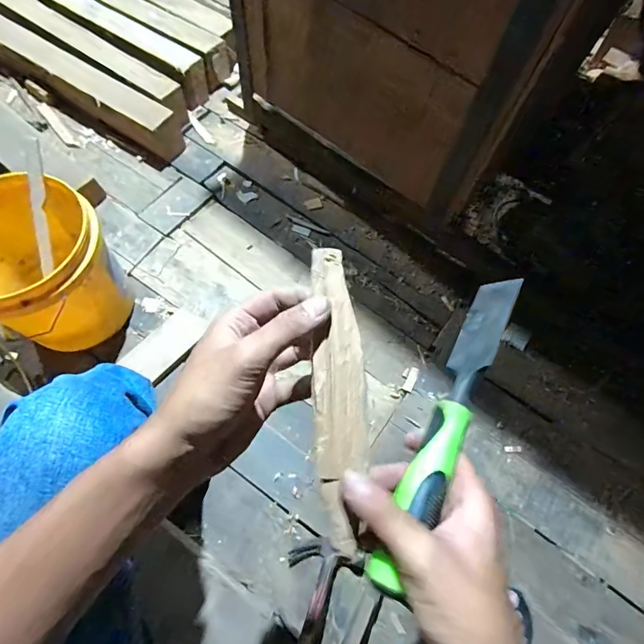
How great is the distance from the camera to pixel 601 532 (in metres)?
0.785

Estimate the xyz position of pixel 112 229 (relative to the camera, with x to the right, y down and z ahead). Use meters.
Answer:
(-0.491, -0.216, 0.997)

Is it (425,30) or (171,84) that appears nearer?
(425,30)

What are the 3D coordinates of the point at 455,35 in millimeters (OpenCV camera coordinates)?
(268, -576, 857)

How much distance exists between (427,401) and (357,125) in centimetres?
66.1

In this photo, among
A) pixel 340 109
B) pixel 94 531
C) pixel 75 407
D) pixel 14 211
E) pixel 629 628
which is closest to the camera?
pixel 94 531

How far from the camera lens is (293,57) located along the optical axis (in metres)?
0.949

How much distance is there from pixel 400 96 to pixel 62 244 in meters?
0.763

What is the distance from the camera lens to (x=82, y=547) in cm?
25.7

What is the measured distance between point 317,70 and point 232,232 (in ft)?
1.361

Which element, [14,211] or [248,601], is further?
[14,211]

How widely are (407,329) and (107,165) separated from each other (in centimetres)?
86.1

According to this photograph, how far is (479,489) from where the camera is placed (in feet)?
0.909

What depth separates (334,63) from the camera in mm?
945

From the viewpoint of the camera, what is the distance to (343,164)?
107.3 centimetres

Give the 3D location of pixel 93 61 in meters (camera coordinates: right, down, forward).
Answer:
(-0.588, -0.670, 1.097)

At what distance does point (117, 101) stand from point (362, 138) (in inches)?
24.44

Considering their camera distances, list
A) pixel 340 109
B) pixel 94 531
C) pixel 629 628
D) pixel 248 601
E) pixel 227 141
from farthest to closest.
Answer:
pixel 227 141 → pixel 340 109 → pixel 629 628 → pixel 248 601 → pixel 94 531

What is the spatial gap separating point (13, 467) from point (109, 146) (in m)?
1.029

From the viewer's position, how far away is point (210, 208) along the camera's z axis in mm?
1059

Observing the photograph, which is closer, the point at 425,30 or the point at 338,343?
the point at 338,343

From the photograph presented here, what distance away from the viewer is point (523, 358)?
3.052 ft

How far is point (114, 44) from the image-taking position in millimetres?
1129
